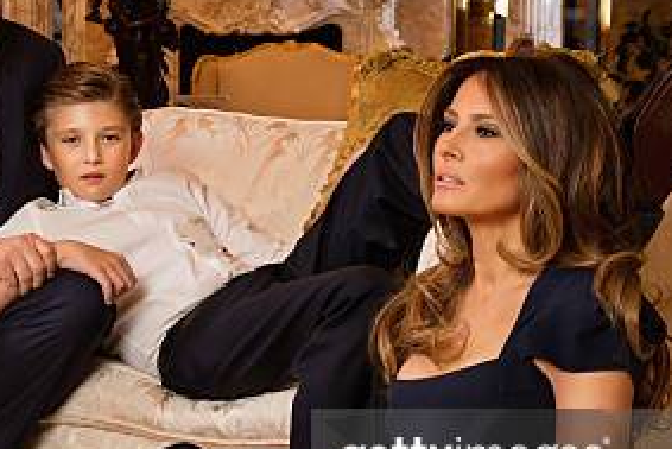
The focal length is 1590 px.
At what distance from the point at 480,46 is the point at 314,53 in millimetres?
6457

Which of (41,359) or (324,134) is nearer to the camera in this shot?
(41,359)

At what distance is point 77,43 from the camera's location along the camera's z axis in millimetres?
11337

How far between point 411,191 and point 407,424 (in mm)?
775

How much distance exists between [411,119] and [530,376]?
2.90ft

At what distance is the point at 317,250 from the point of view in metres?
2.82

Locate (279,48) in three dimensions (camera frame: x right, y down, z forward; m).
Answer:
(-0.25, -0.75, 6.90)

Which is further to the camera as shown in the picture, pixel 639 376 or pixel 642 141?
pixel 642 141

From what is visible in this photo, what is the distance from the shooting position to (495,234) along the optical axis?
1.95m

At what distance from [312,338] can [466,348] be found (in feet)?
2.16

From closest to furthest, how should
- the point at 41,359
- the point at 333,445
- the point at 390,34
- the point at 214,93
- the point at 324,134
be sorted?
the point at 333,445, the point at 41,359, the point at 324,134, the point at 214,93, the point at 390,34

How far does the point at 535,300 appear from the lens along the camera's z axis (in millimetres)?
1846

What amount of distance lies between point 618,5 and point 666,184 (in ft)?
34.6

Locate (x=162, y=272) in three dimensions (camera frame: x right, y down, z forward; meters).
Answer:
(-0.32, 0.09, 2.91)

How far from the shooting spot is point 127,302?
9.57 ft

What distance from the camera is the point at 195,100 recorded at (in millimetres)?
7100

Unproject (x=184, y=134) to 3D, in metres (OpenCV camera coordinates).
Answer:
(-0.34, -0.21, 3.61)

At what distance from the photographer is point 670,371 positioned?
1.94 meters

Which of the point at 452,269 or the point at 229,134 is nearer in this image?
the point at 452,269

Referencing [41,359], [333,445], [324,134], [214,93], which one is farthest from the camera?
[214,93]

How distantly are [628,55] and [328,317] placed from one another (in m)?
10.3

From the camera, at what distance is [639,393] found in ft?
6.24

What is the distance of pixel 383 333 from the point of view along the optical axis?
2050 millimetres
